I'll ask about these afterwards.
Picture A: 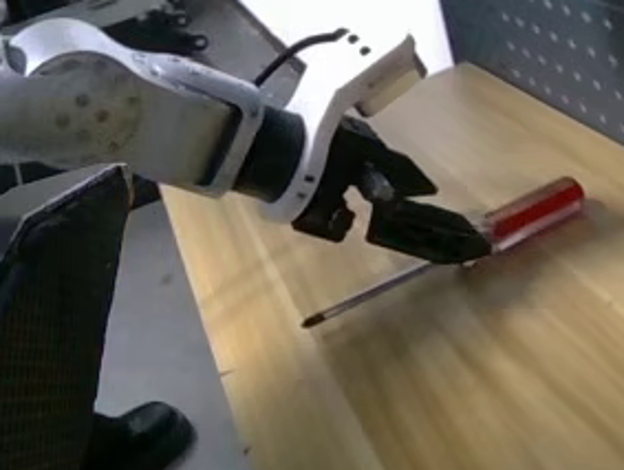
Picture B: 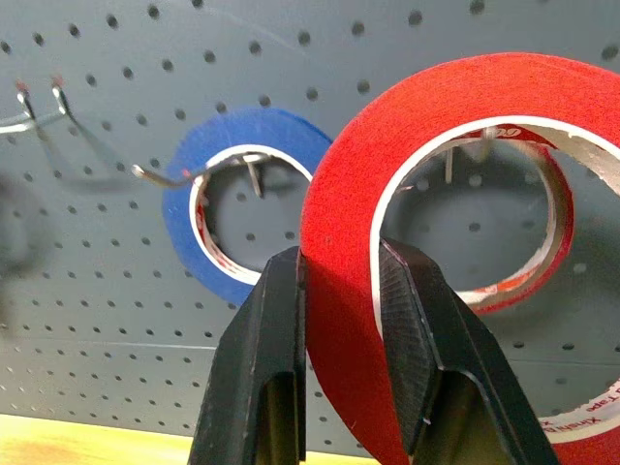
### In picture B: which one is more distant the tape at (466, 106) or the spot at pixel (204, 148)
The spot at pixel (204, 148)

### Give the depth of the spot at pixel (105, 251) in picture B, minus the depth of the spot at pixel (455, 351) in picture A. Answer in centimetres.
-21.1 cm

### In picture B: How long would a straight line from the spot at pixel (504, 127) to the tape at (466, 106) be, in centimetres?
Around 1.1 cm

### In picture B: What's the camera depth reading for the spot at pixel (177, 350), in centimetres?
Around 27.3 cm

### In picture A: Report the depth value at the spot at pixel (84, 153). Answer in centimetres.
Around 38.7 cm

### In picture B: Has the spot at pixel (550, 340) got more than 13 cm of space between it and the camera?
Yes

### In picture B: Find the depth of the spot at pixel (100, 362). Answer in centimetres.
Around 30.2 cm

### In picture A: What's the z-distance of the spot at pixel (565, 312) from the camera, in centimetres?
Around 45.4 cm

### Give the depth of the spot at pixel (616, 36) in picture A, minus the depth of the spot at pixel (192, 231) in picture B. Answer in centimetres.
30.7 cm

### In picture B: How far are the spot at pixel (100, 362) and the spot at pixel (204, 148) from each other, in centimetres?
Around 21.9 cm

